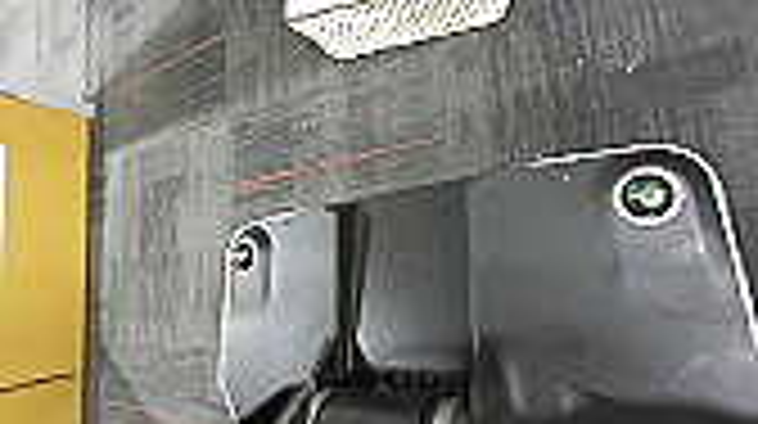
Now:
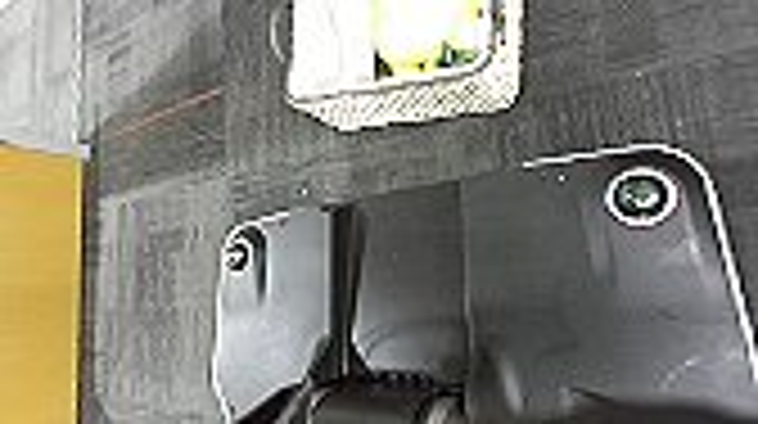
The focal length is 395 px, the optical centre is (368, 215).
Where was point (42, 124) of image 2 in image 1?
[48, 86]
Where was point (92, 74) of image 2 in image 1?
[97, 35]
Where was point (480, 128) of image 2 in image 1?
[472, 43]
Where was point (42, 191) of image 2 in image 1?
[49, 145]
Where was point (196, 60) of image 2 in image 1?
[198, 9]
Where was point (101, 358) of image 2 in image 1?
[106, 306]
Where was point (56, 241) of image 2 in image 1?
[62, 194]
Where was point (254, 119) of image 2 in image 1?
[255, 60]
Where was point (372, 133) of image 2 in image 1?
[369, 62]
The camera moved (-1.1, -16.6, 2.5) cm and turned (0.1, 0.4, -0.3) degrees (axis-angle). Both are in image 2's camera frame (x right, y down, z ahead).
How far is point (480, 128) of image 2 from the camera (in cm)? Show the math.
Same point in image 1: (472, 43)
Lens distortion: small
Without the rotation = (472, 43) rotated by (-0.1, -0.4, 0.3) degrees = (470, 45)
Parallax in y = 45 − 128 = -83 px
Pixels from centre = 45 − 215 = -170 px
Depth = (focal length × move down − pixels from centre × move ahead) / parallax = (395 × (-16.6) − (-170) × 2.5) / (-83) = (-6557 − (-425)) / (-83) = -6132 / (-83) = 73.9 cm
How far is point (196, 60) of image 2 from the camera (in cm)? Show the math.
Same point in image 1: (198, 9)
Lens distortion: small
Without the rotation = (198, 9) rotated by (-0.1, -0.4, 0.3) degrees = (196, 8)
Parallax in y = 8 − 60 = -52 px
Pixels from centre = 8 − 215 = -207 px
Depth = (focal length × move down − pixels from centre × move ahead) / parallax = (395 × (-16.6) − (-207) × 2.5) / (-52) = (-6557 − (-517.5)) / (-52) = -6039.5 / (-52) = 116.1 cm
